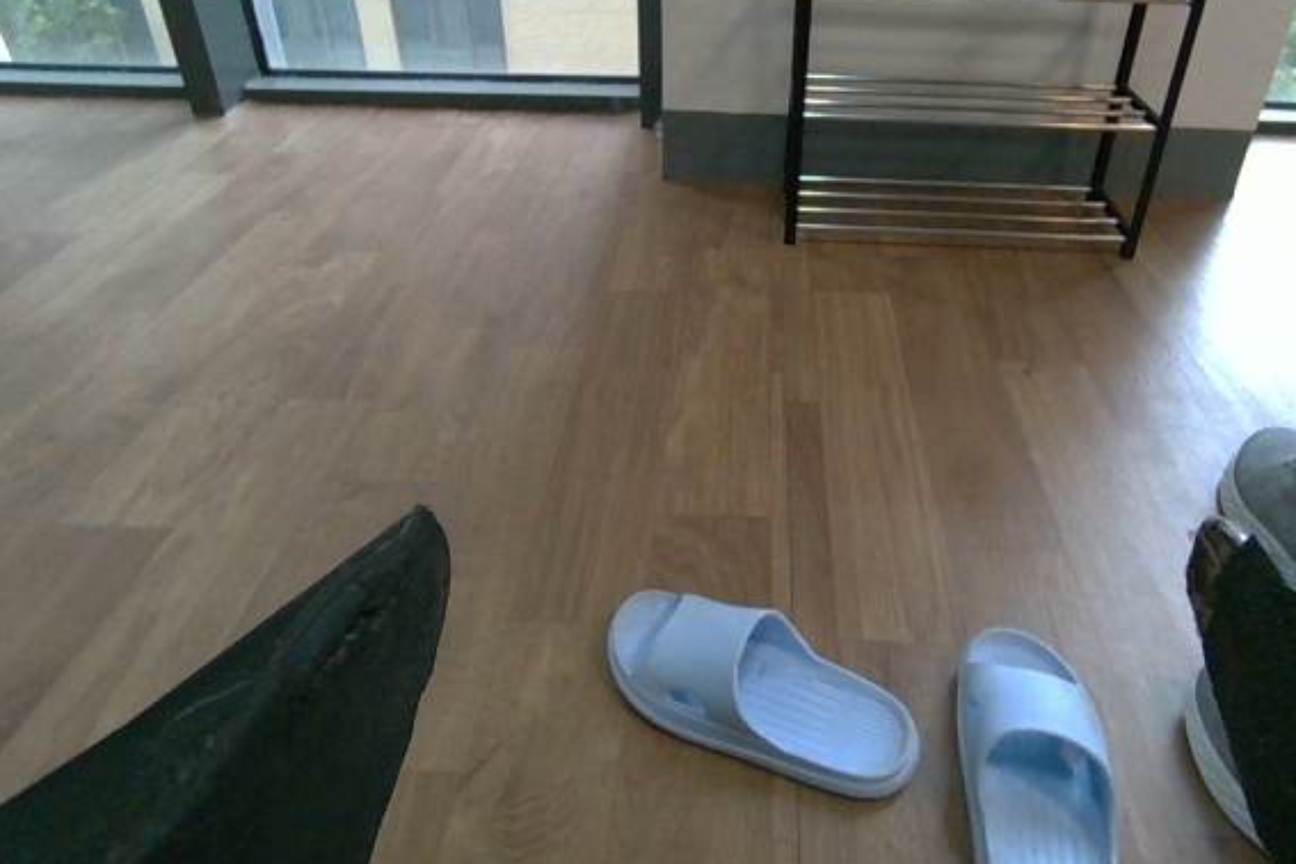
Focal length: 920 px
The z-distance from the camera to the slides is 0.64 m.
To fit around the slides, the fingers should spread 0.10 m.
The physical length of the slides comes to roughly 0.23 m.
